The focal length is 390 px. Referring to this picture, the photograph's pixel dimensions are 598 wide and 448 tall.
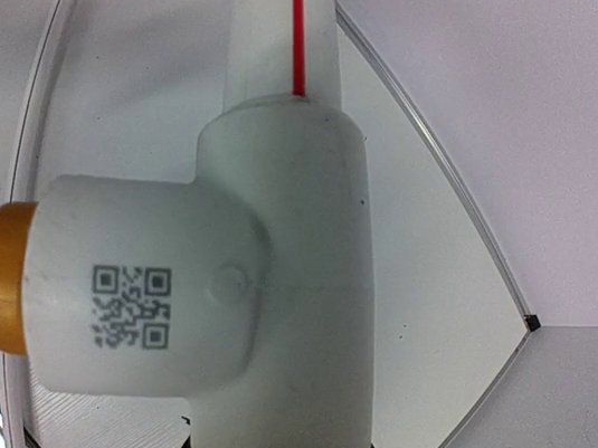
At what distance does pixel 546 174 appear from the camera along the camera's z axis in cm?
50.1

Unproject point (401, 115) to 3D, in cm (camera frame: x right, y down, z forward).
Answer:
(17.0, -17.7, 60.3)

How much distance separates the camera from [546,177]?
1.646 feet

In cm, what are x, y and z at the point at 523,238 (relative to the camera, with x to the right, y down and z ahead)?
(39.2, 2.5, 59.6)

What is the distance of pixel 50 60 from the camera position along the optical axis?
15.98 inches

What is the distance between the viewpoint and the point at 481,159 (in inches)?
23.09

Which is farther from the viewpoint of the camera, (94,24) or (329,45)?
(94,24)

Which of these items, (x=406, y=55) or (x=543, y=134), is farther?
(x=406, y=55)

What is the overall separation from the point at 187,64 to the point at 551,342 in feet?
2.531

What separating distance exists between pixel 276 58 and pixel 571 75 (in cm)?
50.8

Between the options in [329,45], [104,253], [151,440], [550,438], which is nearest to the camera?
[104,253]

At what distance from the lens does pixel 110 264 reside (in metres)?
0.045

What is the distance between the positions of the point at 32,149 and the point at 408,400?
24.22 inches

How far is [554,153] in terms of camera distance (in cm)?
47.1

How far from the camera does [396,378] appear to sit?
51.4 cm

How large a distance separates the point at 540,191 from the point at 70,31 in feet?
2.416

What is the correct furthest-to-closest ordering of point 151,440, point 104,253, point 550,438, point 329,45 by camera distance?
1. point 550,438
2. point 151,440
3. point 329,45
4. point 104,253

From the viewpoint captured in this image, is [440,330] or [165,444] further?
[440,330]

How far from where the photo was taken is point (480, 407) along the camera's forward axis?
0.566 m

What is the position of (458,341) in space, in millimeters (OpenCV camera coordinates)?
(259, 188, 567)

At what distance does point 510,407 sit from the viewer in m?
0.531

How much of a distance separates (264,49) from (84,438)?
47.4cm

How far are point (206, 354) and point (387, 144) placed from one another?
568 millimetres
